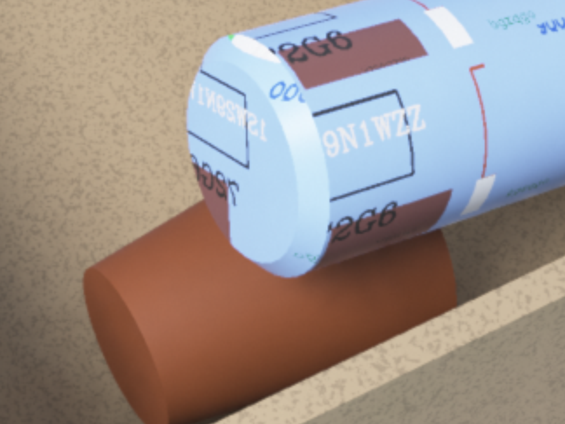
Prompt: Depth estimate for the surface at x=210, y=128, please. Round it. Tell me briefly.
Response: The surface at x=210, y=128 sits 46 cm from the camera.

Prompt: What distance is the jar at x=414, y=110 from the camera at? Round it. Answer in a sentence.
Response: The estimated depth of the jar at x=414, y=110 from the camera is 43 cm.

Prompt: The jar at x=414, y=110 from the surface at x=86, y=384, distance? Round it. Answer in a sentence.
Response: The segment joining the jar at x=414, y=110 and the surface at x=86, y=384 has a length of 18 cm.

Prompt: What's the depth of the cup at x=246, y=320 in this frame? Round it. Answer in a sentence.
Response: In camera coordinates, the cup at x=246, y=320 has a depth of 49 cm.

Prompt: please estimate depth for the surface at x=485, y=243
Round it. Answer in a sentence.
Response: The estimated depth of the surface at x=485, y=243 from the camera is 60 cm.

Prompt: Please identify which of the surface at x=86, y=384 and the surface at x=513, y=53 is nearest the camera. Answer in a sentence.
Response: Between the surface at x=86, y=384 and the surface at x=513, y=53, the one closer to the camera is the surface at x=513, y=53.

